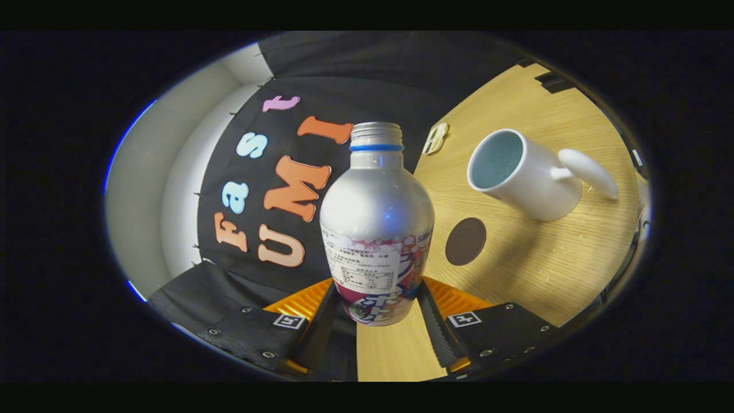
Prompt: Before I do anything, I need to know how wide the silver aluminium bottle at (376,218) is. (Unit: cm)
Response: about 5.8 centimetres

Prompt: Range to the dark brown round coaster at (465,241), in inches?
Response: about 8.5 inches

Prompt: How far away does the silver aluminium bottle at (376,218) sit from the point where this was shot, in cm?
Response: about 8.2 centimetres

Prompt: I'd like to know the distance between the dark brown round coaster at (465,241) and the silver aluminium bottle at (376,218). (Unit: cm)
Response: about 18.2 centimetres

